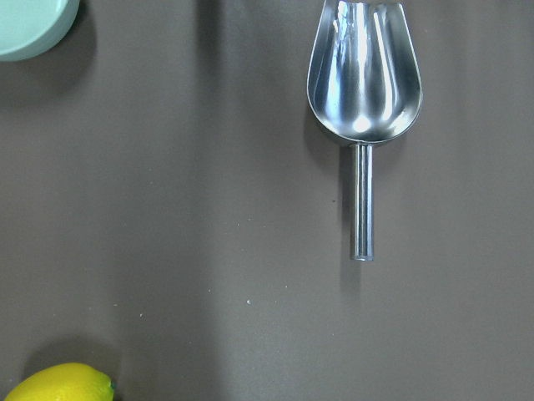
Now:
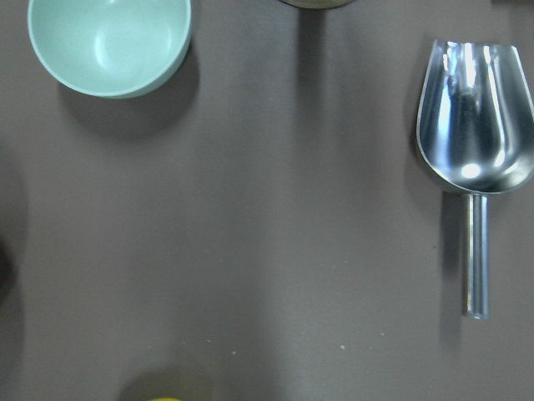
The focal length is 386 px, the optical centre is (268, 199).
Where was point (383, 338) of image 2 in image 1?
[287, 291]
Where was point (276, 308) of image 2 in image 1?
[183, 268]
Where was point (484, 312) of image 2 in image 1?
[368, 253]
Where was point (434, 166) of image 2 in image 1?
[323, 120]
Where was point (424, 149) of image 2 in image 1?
[314, 104]
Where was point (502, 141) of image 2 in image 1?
[390, 95]
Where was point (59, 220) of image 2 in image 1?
out of view
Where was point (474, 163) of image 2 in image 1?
[365, 117]
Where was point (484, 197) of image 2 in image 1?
[369, 146]
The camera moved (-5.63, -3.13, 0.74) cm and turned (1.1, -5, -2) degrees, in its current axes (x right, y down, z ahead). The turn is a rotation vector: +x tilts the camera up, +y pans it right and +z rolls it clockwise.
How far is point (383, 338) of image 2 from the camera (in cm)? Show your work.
Same point in image 1: (287, 291)
Lens distortion: small
Without the rotation = (287, 291) rotated by (-1.1, 5, 2) degrees = (318, 301)
Shift in x = 318 - 383 = -65 px
Pixels from centre = 318 - 268 = 50 px
Depth = (focal length * move right - pixels from centre * move ahead) / shift = (386 * (-5.63) - 50 * 0.74) / (-65) = (-2173.18 - 37) / (-65) = -2210.18 / (-65) = 34.0 cm
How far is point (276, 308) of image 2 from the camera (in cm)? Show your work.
Same point in image 1: (183, 268)
Lens distortion: small
Without the rotation = (183, 268) rotated by (-1.1, 5, 2) degrees = (215, 272)
Shift in x = 215 - 276 = -61 px
Pixels from centre = 215 - 268 = -53 px
Depth = (focal length * move right - pixels from centre * move ahead) / shift = (386 * (-5.63) - (-53) * 0.74) / (-61) = (-2173.18 - (-39.22)) / (-61) = -2133.96 / (-61) = 35.0 cm
